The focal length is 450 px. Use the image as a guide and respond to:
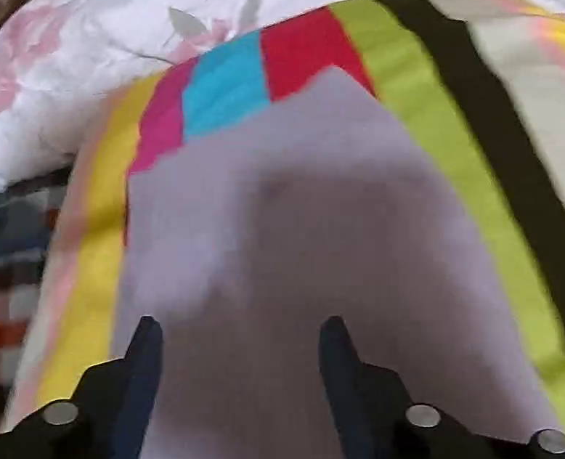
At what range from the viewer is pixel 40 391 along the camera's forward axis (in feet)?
0.664

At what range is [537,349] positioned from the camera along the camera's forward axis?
166 millimetres

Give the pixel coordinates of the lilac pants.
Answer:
(309,321)

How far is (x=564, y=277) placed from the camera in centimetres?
18.6

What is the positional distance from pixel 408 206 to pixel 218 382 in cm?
11.0

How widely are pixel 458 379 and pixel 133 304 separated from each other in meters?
0.156

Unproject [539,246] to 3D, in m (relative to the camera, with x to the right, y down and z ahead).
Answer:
(0.128, 0.009, 0.197)

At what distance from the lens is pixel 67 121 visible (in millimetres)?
545

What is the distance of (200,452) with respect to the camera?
0.525 ft

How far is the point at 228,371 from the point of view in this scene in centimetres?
17.7

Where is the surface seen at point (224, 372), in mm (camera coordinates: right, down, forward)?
(-23, 59, 177)

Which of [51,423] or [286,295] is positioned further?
[286,295]

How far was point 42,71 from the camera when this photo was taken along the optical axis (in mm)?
574

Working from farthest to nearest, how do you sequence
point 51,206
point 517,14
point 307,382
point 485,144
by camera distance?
point 51,206 > point 517,14 > point 485,144 > point 307,382

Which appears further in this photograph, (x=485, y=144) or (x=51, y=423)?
(x=485, y=144)

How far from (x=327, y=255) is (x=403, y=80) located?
0.454ft

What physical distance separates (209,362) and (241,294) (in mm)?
33

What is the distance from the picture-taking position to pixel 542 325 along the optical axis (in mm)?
173
